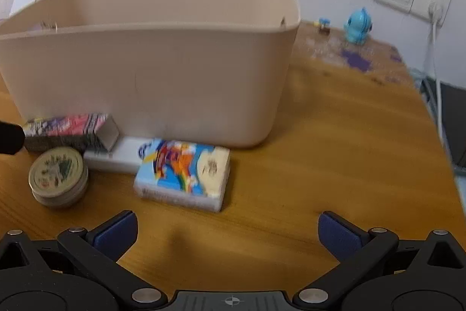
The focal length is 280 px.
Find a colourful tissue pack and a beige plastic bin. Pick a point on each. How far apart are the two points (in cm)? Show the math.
Colourful tissue pack: at (185, 174), depth ≈ 20.2 cm
Beige plastic bin: at (143, 79), depth ≈ 18.8 cm
Difference in the image plane ≈ 7.3 cm
Depth difference = 20.2 - 18.8 = 1.4 cm
Straight-line distance = sqrt(difference in the image plane^2 + depth difference^2) = sqrt(7.3^2 + 1.4^2) = 7.4 cm
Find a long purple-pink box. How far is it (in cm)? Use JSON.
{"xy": [67, 130], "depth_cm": 20.6}
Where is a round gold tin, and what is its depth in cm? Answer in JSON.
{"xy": [58, 176], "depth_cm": 19.1}
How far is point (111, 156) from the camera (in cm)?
21.6
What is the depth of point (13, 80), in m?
0.196
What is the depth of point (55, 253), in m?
0.076
